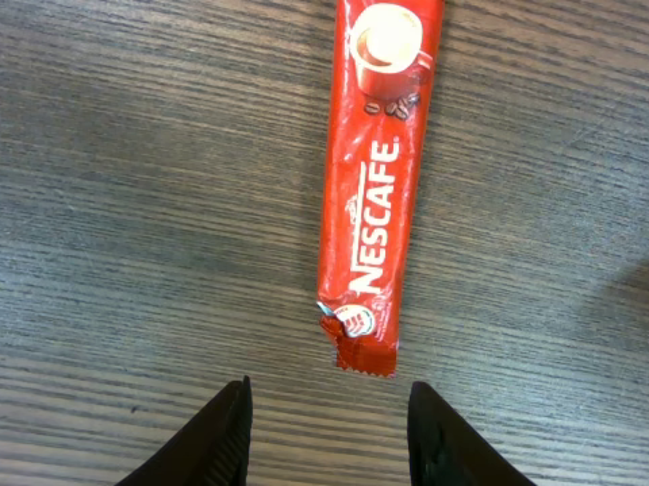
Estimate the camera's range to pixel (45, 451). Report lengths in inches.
About 6.9 in
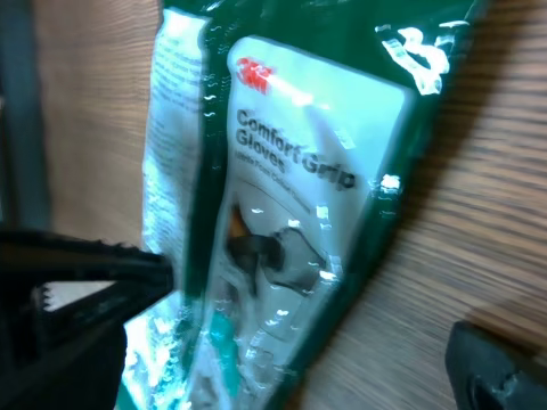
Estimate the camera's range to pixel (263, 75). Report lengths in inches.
About 4.4 in
